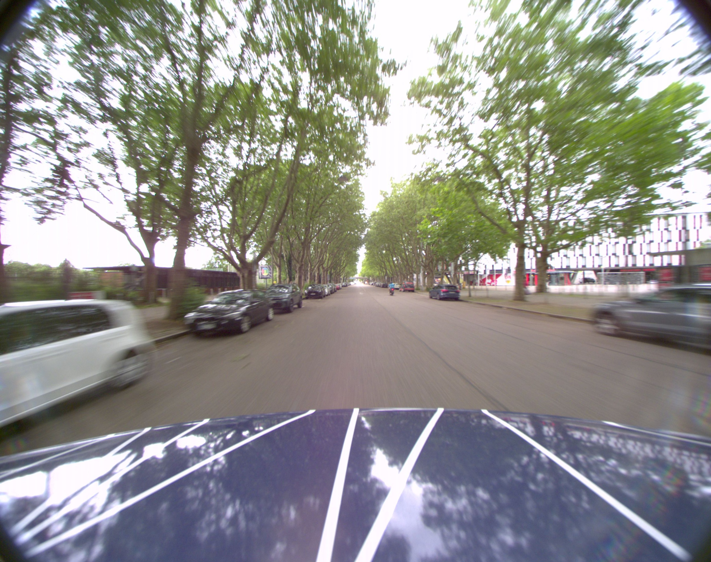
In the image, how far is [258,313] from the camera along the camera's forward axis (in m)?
9.68

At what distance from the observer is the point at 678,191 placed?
54.1 feet

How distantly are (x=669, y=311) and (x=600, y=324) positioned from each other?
1.72 metres

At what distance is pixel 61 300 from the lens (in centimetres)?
1311

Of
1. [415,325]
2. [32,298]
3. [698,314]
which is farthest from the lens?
[32,298]

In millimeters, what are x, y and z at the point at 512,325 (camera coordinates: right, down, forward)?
(6096, 1613, 9801)

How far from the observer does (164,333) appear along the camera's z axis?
344 inches

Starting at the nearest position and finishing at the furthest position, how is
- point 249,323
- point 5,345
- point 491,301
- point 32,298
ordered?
point 5,345 < point 249,323 < point 32,298 < point 491,301

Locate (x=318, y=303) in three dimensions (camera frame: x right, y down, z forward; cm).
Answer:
(-322, 166, 2081)

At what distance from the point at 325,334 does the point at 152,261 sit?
15377mm

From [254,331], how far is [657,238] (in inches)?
3921

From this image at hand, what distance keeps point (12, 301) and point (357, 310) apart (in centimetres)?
1485

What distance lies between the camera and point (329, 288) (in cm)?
3313

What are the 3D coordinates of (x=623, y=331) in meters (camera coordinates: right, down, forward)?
(7.27, 1.31, 6.80)

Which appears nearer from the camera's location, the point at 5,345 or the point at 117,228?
the point at 5,345

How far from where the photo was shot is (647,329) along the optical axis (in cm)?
621

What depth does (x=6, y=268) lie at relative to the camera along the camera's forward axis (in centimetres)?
1001

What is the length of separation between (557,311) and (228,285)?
44857mm

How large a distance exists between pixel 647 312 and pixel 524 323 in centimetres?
409

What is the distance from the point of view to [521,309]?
1447 centimetres

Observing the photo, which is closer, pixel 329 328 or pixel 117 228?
pixel 329 328

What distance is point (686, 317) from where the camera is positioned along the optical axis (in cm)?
552

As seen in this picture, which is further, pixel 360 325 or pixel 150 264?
pixel 150 264
